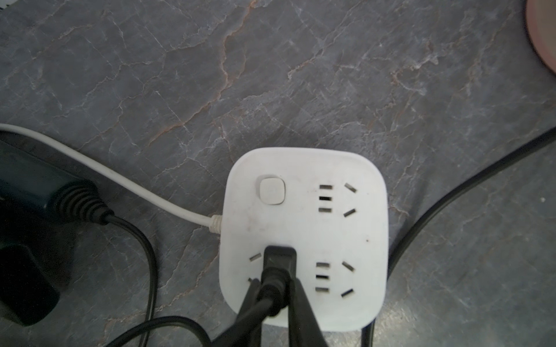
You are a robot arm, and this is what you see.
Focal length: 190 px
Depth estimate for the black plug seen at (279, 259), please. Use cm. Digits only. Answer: 10.4
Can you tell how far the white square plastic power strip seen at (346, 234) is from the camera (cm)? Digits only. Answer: 11.2
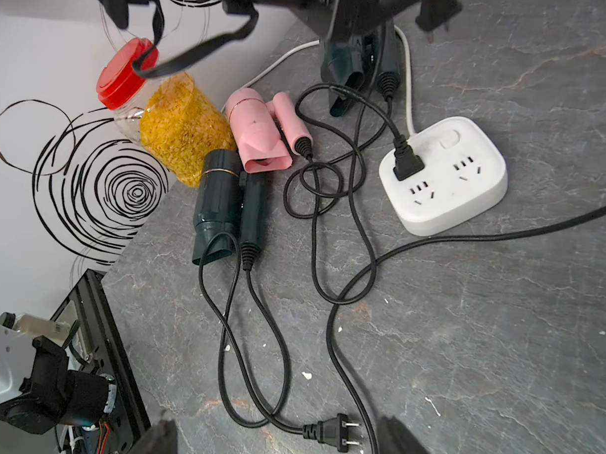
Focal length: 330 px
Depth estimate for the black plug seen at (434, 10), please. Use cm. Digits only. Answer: 24.3
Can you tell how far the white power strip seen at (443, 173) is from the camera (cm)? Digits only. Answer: 32.9
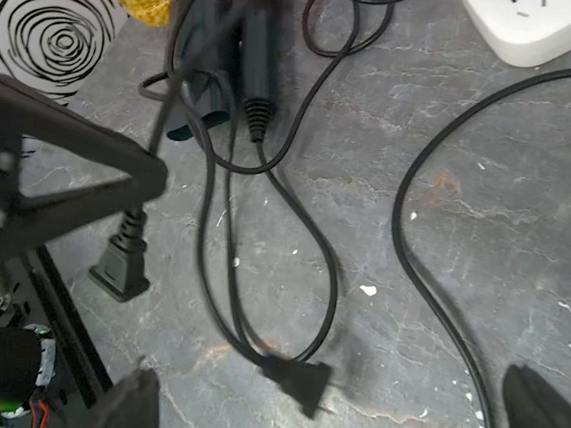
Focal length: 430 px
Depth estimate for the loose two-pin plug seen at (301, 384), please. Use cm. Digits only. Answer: 29.4
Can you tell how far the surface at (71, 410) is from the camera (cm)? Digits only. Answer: 39.8
